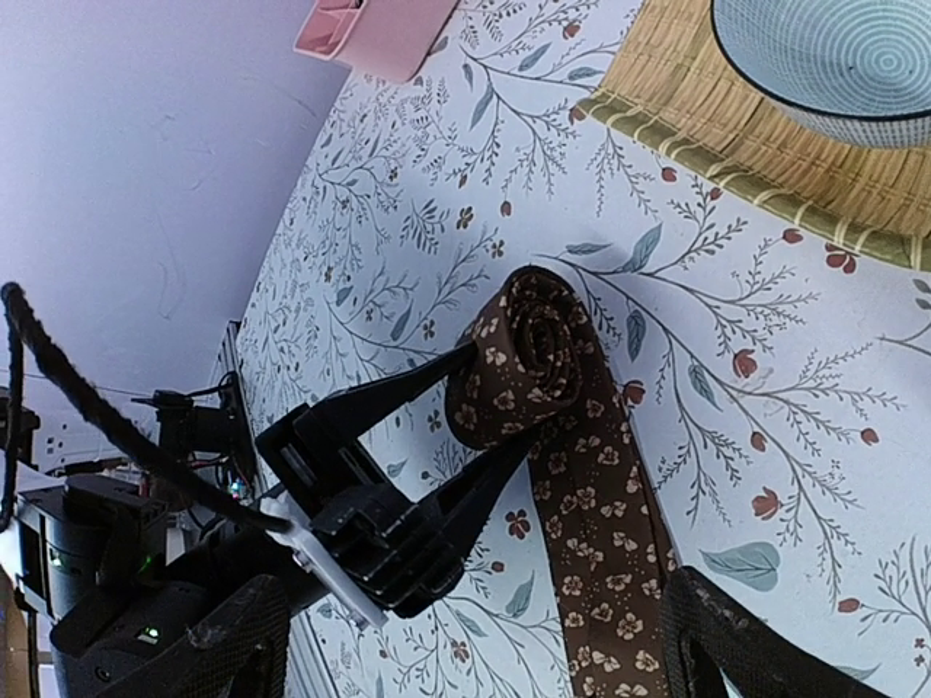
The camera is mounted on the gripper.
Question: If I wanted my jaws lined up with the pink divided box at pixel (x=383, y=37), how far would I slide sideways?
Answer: Maybe 75 millimeters left.

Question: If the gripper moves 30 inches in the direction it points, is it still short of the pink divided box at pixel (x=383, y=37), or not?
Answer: no

